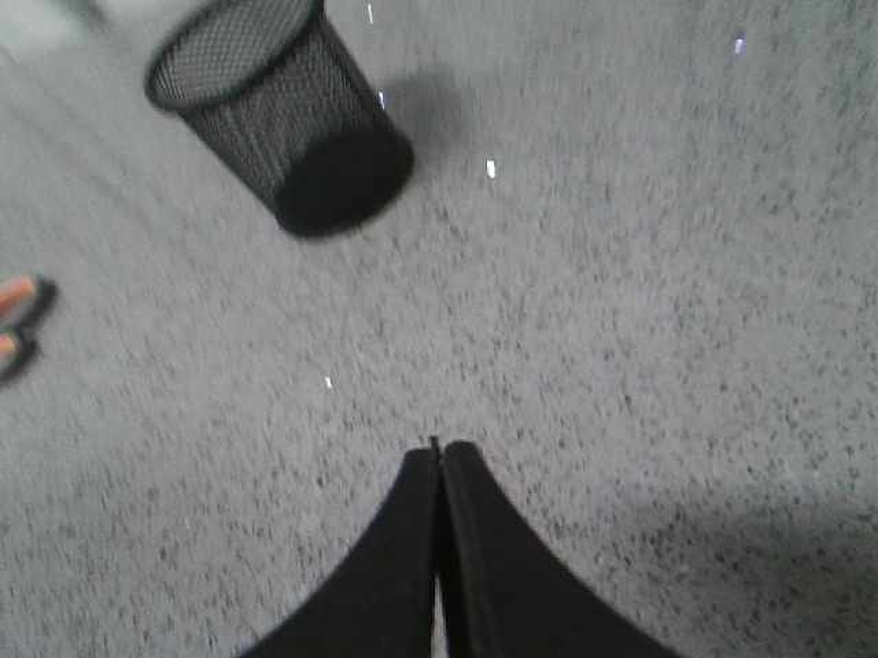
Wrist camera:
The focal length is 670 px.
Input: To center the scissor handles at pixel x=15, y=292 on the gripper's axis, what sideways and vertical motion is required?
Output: left by 10.2 in / down by 2.4 in
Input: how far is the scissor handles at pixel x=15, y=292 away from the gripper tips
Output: 15.7 in
